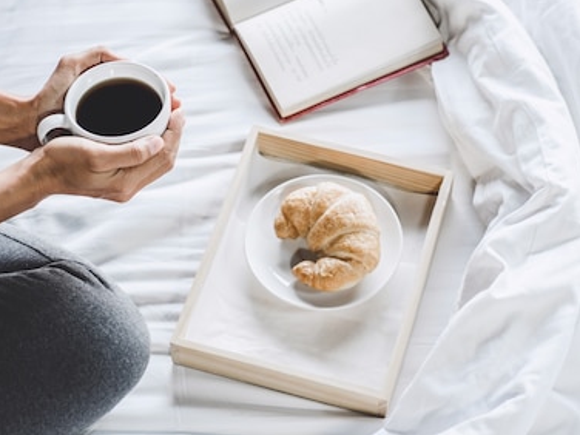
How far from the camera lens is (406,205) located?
108 cm

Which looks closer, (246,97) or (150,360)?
(150,360)

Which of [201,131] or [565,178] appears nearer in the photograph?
[565,178]

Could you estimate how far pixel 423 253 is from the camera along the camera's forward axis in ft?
3.28

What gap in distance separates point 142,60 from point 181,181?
0.58 ft

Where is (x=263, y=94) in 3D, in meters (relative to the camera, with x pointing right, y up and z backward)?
(-0.03, 0.15, -1.16)

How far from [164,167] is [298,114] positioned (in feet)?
1.01

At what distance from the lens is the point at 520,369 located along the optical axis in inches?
33.4

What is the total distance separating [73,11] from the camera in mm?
1218

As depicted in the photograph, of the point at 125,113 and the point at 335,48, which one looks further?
the point at 335,48

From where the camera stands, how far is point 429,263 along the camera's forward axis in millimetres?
1011

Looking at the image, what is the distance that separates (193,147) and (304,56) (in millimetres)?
176

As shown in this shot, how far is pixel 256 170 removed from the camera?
1096mm

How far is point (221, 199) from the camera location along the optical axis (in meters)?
1.08

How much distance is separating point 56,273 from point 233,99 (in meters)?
0.38

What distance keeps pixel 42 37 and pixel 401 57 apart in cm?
45

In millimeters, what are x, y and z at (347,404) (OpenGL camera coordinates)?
(56, -183, -934)

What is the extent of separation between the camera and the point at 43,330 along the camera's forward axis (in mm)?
822

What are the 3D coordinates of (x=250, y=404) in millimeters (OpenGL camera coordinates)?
(-39, -185, -943)

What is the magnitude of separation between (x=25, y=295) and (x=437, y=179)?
463 millimetres

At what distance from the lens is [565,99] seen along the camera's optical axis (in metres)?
1.04
